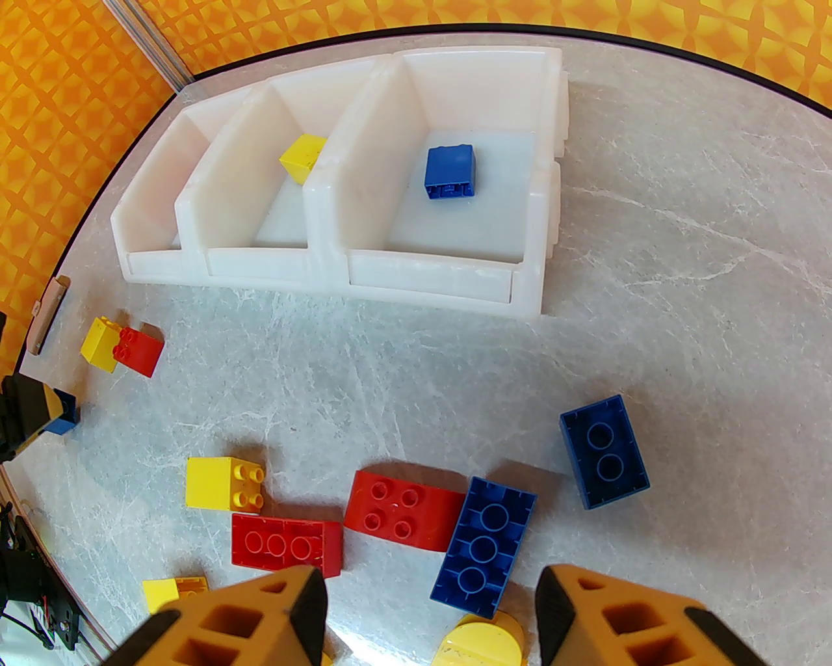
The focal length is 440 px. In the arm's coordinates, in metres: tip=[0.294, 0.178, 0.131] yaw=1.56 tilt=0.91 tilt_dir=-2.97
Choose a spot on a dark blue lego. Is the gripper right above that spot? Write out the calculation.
Dark blue lego: pixel (472, 579)
Going straight down, the gripper lands at: (480, 554)
Error right in the image ~ -0.004 m
Error up in the image ~ -0.012 m
Image right, in the arm's axes = (cos(yaw), sin(yaw)) = (cos(1.56), sin(1.56)) = (0.011, 1.000)
Image up, in the arm's axes = (-sin(yaw), cos(yaw)) = (-1.000, 0.011)
Move = error right * image right + error up * image up = -0.004 * (0.011, 1.000) + (-0.012) * (-1.000, 0.011) = (0.012, -0.004) m
Goal = tip + move = (0.294, 0.178) + (0.012, -0.004) = (0.306, 0.174) m
Distance to move = sqrt(0.012**2 + (-0.004)**2) = 0.013 m
Lined up (within 0.02 m)? 0.013 < 0.02, so yes
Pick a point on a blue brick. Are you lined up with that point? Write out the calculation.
Blue brick: pixel (599, 438)
Going straight down, the gripper lands at: (480, 554)
Error right in the image ~ 0.060 m
Error up in the image ~ 0.051 m
Image right, in the arm's axes = (cos(yaw), sin(yaw)) = (cos(1.56), sin(1.56)) = (0.011, 1.000)
Image up, in the arm's axes = (-sin(yaw), cos(yaw)) = (-1.000, 0.011)
Move = error right * image right + error up * image up = 0.060 * (0.011, 1.000) + 0.051 * (-1.000, 0.011) = (-0.050, 0.061) m
Goal = tip + move = (0.294, 0.178) + (-0.050, 0.061) = (0.244, 0.239) m
Distance to move = sqrt((-0.050)**2 + 0.061**2) = 0.079 m
Lined up (within 0.02 m)? 0.079 >= 0.02, so no
